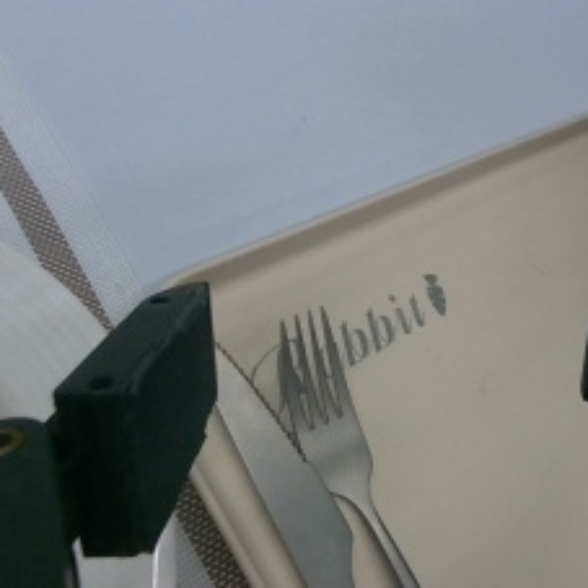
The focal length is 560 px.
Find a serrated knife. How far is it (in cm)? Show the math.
Location: (299, 503)
Edge pixels: (253, 483), (302, 458)
Apparent size = √((302 - 253)² + (483 - 458)²) = 55 px
Physical size ≈ 1.8 cm
Distance = focal length · physical size / apparent size = 560 · 1.8 / 55 = 18.3 cm
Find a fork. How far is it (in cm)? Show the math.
Location: (314, 389)
Edge pixels: (314, 464), (365, 447)
Apparent size = √((365 - 314)² + (464 - 447)²) = 54 px
Physical size ≈ 2.0 cm
Distance = focal length · physical size / apparent size = 560 · 2.0 / 54 = 20.7 cm
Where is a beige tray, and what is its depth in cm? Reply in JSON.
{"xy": [521, 506], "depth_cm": 20.9}
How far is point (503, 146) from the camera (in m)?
0.300
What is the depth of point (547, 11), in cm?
42.9
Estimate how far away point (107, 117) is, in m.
0.244
